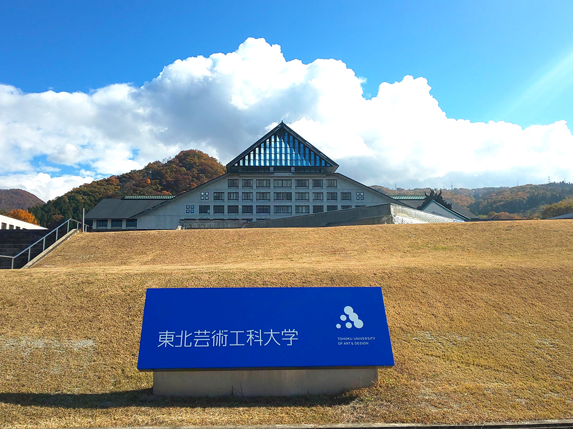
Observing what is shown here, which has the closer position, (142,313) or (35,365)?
(35,365)

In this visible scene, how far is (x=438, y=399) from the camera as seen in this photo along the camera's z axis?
7.21 metres

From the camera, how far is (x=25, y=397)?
6829 mm

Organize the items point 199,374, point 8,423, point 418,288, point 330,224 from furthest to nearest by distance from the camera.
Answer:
point 330,224 > point 418,288 > point 199,374 > point 8,423

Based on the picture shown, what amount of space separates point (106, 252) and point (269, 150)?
157ft

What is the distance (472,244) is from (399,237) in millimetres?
3157

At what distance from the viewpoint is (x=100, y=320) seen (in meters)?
9.50

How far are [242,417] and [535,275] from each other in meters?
10.2

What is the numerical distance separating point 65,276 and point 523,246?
16.7 m

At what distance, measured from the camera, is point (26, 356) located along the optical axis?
805 centimetres

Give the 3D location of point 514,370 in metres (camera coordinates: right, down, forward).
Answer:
(4.00, 2.75, 8.22)

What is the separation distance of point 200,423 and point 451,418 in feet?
11.8

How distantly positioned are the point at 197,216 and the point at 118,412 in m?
55.5

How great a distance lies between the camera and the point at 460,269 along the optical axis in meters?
13.4

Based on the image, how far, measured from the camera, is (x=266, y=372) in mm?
7256

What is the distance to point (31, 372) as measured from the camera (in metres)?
7.58

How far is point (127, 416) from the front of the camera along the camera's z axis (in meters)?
6.37

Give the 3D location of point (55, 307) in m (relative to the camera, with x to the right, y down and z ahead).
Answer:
(-5.28, 2.13, 10.06)

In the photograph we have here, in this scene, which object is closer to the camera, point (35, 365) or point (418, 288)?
point (35, 365)

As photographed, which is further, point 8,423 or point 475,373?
point 475,373

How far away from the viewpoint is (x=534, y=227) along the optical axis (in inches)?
871

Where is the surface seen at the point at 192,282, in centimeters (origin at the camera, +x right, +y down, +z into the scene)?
(-243, 176, 1158)

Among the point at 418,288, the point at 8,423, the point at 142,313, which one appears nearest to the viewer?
the point at 8,423
